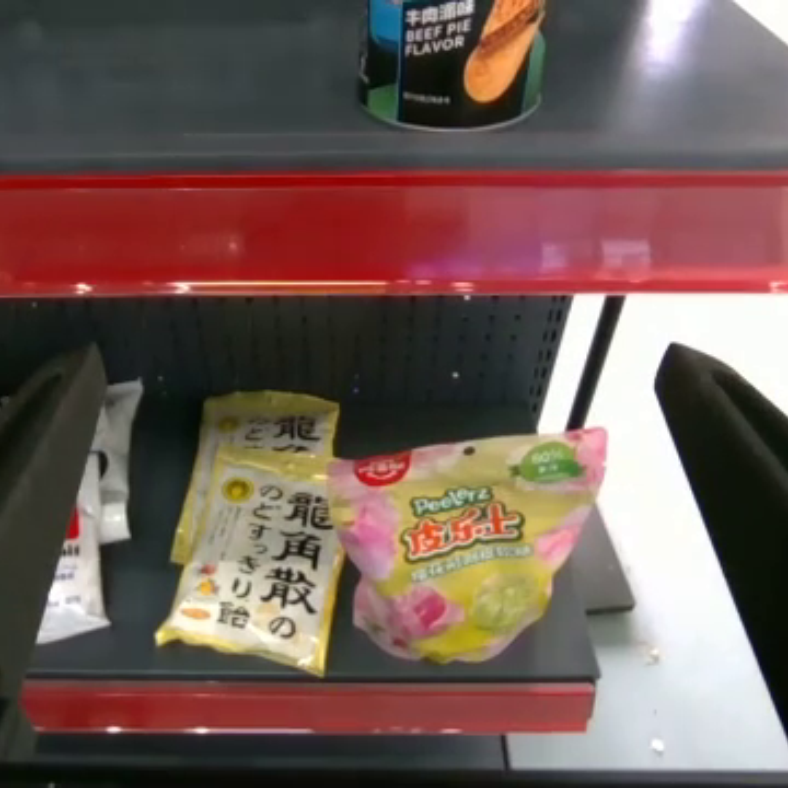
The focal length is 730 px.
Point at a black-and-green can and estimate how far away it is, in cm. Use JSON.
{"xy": [456, 53], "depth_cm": 22.7}
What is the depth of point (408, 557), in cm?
48.8
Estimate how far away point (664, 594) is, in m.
1.150
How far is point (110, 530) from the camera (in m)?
0.619
